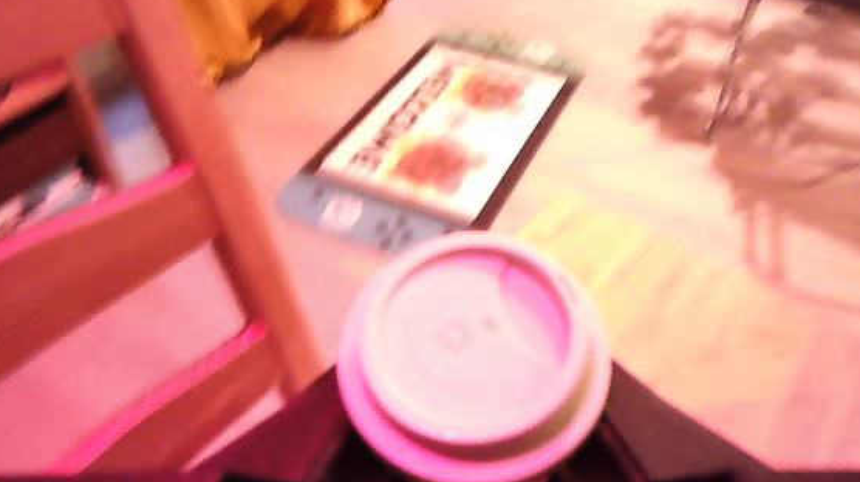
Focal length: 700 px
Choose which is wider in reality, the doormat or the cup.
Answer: The doormat
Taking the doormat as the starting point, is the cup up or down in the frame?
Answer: Down
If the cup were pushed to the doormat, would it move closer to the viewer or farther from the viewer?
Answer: Farther
